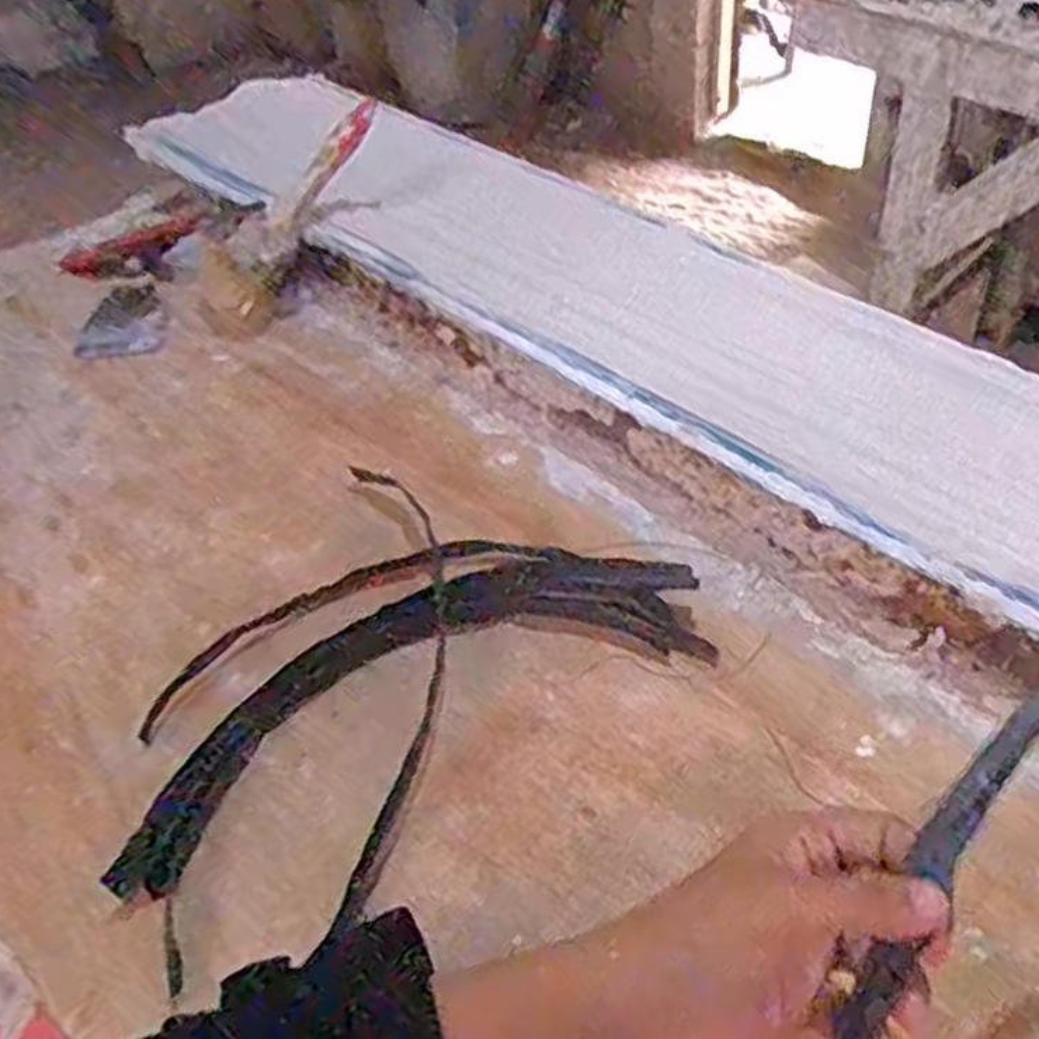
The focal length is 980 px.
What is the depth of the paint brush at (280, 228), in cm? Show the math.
Opposite edges: (379, 103), (199, 284)
Actual span across the line of sight ≈ 19.9 cm
Span in the image = √((379 − 199)² + (284 − 103)²) = 255 px
Distance from the camera = focal length × actual span / span in the image = 980 × 19.9 / 255 = 76.5 cm
